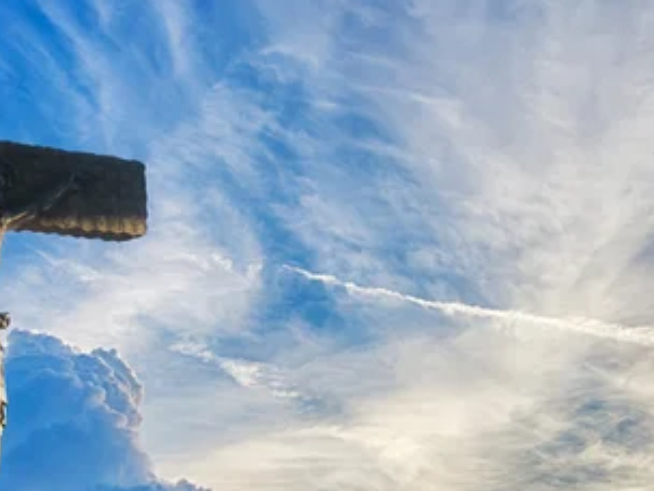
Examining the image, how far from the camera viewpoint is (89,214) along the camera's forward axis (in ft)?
35.4

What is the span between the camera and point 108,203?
35.9ft

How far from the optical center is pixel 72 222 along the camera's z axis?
10.7 m

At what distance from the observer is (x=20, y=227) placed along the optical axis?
1018 cm

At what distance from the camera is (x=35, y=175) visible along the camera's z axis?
34.4 feet

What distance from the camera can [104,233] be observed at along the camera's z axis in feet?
35.9
